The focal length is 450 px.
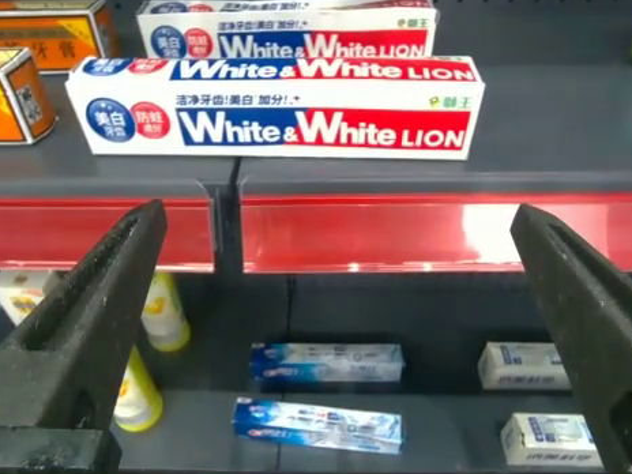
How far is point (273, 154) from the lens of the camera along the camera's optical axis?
24.4cm

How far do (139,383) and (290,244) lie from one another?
0.384m

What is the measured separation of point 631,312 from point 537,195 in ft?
0.508

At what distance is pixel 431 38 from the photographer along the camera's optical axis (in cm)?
31.6

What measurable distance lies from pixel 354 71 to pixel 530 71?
0.596 feet

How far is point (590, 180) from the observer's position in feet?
0.762

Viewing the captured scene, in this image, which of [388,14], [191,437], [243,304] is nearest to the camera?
[388,14]

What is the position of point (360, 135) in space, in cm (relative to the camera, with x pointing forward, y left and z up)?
(23.5, -2.3, 5.3)

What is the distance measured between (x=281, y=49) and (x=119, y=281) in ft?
0.882

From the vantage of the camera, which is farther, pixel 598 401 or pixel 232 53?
pixel 232 53

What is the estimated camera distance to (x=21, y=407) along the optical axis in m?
0.068

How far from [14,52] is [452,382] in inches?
23.27

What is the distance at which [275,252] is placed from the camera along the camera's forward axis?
0.758 ft

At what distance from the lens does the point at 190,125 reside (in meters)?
0.234

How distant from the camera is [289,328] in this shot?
657mm

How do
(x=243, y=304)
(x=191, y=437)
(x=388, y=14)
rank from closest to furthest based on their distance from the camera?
(x=388, y=14), (x=191, y=437), (x=243, y=304)

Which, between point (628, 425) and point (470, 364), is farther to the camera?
point (470, 364)

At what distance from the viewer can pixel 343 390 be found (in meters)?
0.594

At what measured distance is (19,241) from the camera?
9.03 inches

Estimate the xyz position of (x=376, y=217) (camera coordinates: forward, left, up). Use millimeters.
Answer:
(228, -31, 10)

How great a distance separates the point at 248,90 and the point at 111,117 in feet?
0.251

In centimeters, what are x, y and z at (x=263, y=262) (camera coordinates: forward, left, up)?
(23.2, 2.7, -1.3)
